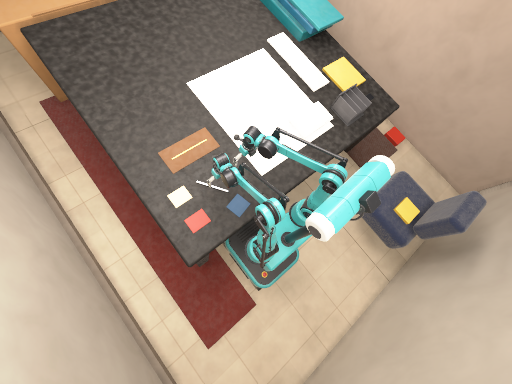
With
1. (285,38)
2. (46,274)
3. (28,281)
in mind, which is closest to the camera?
(28,281)

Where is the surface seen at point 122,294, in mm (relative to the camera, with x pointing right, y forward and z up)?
(-1058, 1927, -812)

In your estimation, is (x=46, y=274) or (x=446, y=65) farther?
(x=446, y=65)

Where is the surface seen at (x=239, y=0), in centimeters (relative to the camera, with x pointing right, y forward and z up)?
(-14.9, 220.2, 173.4)

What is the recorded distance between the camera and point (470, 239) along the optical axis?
6.824ft

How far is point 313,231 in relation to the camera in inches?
27.94

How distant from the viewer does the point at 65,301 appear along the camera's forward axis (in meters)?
1.312

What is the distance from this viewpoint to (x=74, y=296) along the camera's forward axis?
142.5 cm

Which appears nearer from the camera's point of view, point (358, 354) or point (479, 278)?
point (479, 278)

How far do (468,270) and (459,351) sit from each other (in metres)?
0.719

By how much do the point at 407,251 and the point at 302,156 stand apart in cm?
213.7

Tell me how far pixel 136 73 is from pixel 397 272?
114.13 inches

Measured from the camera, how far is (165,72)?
5.903 feet

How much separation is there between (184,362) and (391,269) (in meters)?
2.057

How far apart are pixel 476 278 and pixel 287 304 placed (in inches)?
54.26

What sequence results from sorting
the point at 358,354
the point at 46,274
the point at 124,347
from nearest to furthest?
the point at 46,274, the point at 124,347, the point at 358,354

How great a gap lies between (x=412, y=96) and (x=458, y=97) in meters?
0.426

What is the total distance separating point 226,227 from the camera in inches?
59.61

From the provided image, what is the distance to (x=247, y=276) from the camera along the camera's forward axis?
2.004m

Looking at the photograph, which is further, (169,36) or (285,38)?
(285,38)

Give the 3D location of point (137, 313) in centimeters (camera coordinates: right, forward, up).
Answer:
(-92.8, 190.5, -95.2)

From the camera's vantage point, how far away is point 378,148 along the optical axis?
9.447 ft

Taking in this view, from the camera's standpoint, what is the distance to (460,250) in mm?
2045
